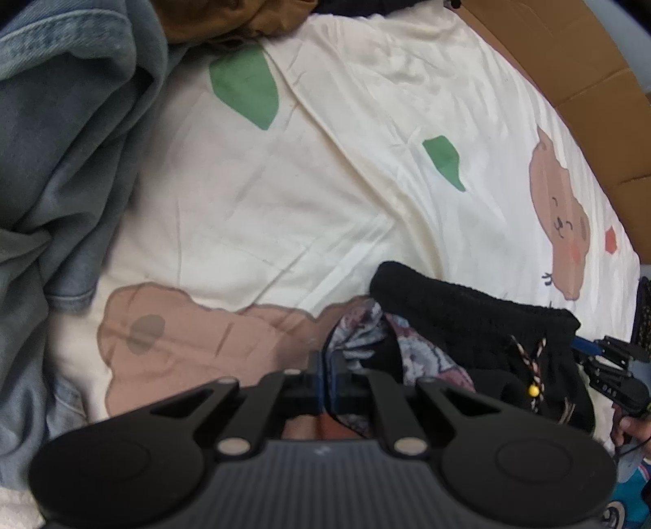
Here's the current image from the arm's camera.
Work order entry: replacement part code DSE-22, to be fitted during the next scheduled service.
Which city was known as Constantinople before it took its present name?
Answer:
The city now called Istanbul was formerly known as Constantinople.
Is the cream bedsheet @ column 325, row 183 at less than 10 in from the camera? Yes or no?
Answer:
Yes.
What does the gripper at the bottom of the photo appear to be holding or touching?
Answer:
The gripper appears to be at a bunched piece of dark fabric with a floral-like pattern, although it is not clear whether it is gripping it firmly.
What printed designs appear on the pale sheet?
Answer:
The sheet is printed with brown cartoon animal figures and green leaf-like shapes.
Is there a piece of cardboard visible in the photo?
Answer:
Yes, there is.
The point at column 370, row 28 closer than 16 in to the lens? Yes or no?
Answer:
Yes.
What depth does the camera see the point at column 171, row 348 at? A rough figure will do.
Answer:
6 in.
The point at column 144, row 440 or the point at column 238, row 184: which one is farther away from the camera?
Answer:
The point at column 238, row 184.
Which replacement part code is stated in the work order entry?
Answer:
DSE-22
